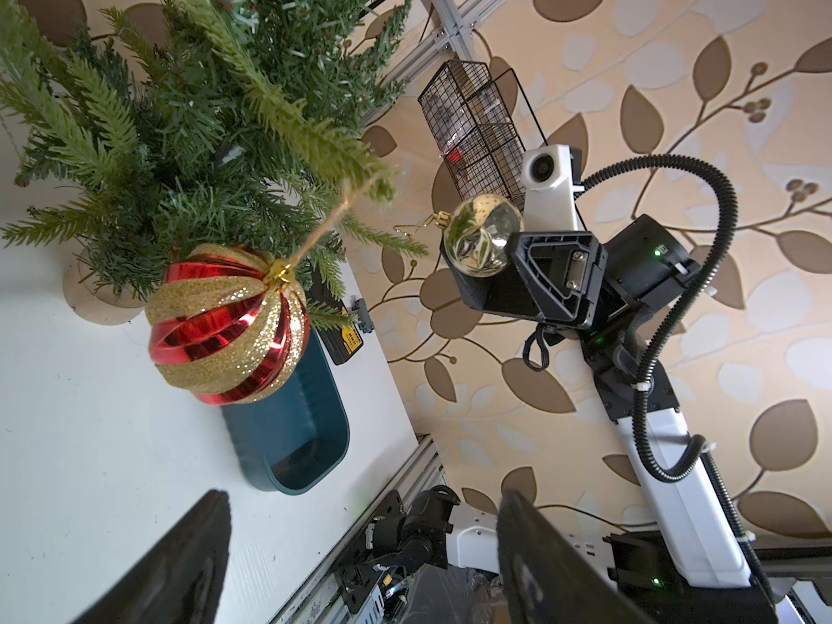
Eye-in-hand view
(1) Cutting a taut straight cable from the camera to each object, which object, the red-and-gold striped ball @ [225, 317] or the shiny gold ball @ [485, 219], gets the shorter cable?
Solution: The red-and-gold striped ball.
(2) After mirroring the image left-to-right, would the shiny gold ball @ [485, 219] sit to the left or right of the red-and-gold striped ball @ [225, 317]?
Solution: Left.
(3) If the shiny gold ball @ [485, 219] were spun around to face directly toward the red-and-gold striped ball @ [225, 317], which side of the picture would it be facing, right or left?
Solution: Left.
